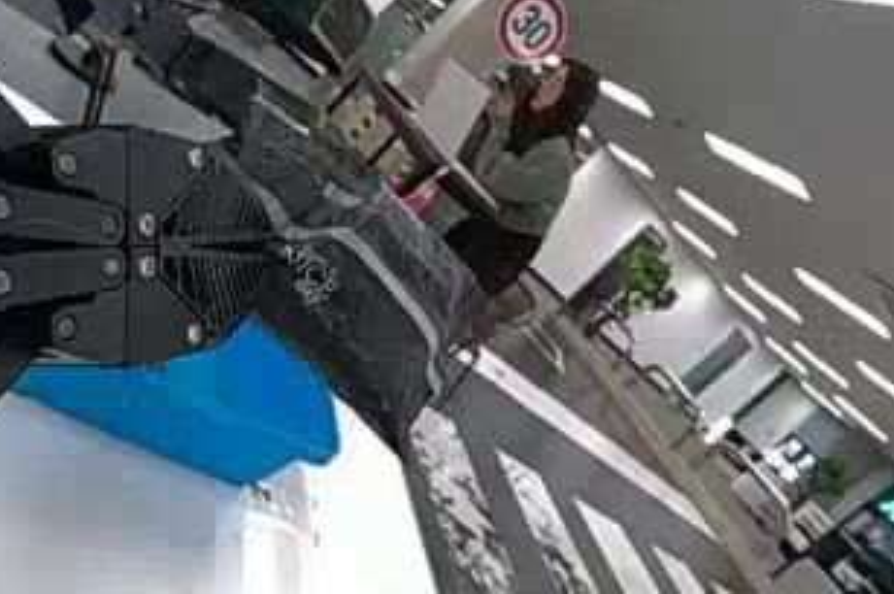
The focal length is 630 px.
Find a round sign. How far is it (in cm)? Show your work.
Pixel: (531, 30)
Edges: (498, 36), (564, 14)
Span in the image = sqrt((564 - 498)**2 + (36 - 14)**2) = 70 px
True span ~ 40.5 cm
Distance = focal length * true span / span in the image = 630 * 40.5 / 70 = 364.5 cm
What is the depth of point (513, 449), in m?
3.50
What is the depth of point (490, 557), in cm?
233.3
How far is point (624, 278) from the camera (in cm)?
738.9
